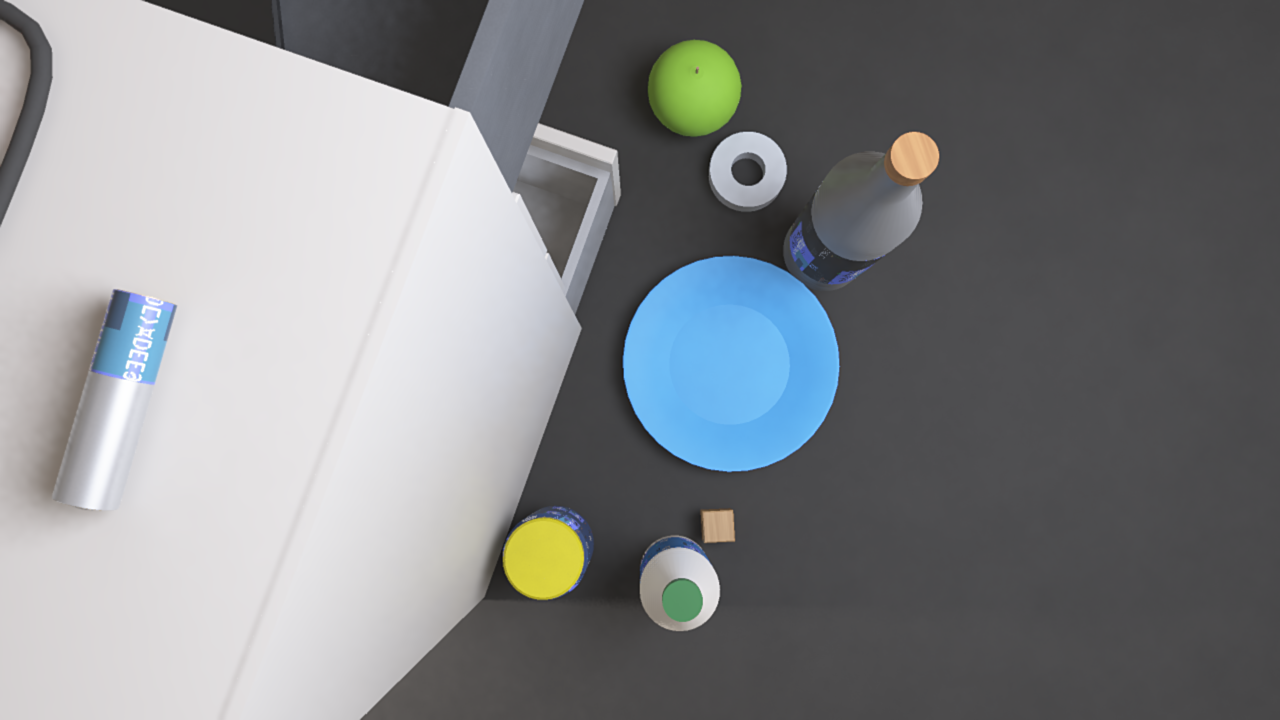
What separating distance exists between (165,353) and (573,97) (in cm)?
66.4

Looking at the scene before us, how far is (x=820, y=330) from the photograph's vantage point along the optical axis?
0.88 meters

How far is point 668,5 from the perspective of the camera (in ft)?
3.03

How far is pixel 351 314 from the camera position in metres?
0.31

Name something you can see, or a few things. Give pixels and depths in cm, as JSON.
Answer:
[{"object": "cube", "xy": [717, 525], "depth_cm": 85.4}]

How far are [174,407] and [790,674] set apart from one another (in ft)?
2.25

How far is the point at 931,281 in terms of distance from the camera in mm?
900

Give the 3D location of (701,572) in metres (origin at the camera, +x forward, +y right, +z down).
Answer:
(0.744, 0.047, 0.164)

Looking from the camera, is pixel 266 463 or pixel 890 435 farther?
pixel 890 435

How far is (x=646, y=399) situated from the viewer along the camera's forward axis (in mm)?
875

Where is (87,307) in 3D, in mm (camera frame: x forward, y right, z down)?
(306, -175, -17)

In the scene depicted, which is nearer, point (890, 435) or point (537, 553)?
point (537, 553)

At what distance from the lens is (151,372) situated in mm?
294

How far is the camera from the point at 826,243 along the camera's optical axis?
0.74 metres

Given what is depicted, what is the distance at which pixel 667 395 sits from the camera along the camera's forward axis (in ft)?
2.90

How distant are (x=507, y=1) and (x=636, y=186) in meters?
0.56

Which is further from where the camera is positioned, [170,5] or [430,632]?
[430,632]
